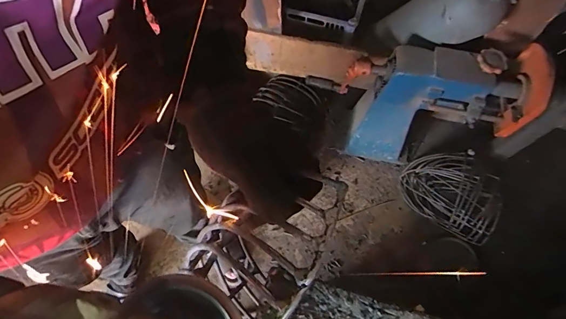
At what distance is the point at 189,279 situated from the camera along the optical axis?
214mm

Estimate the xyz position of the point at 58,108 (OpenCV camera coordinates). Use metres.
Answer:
(-0.131, -0.029, 0.211)

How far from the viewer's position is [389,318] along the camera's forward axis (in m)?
0.23

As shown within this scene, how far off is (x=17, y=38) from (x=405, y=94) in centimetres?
92.1

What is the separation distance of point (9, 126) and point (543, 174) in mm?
1354

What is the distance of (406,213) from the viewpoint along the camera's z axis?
3.819 feet

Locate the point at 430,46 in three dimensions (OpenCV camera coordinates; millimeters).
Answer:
(362, -277, 892)

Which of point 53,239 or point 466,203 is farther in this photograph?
point 466,203

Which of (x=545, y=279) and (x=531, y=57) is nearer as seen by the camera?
(x=531, y=57)

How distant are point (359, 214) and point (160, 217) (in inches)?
28.87

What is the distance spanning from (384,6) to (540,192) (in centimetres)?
86.6

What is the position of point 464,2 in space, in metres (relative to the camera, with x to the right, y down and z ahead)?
(0.381, -0.327, 0.760)

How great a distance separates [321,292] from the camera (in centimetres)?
22.9

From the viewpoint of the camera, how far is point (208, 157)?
286mm

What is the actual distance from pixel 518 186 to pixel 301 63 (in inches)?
32.62

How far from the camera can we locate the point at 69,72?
21.4 centimetres

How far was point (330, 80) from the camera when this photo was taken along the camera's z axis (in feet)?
3.92

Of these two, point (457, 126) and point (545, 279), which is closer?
point (545, 279)

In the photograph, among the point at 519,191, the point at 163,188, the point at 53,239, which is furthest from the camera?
the point at 519,191

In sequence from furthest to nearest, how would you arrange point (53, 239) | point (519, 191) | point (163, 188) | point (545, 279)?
point (519, 191) → point (545, 279) → point (163, 188) → point (53, 239)

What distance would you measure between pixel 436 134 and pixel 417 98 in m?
0.45

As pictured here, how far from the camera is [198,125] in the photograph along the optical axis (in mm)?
281

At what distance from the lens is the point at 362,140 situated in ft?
3.81
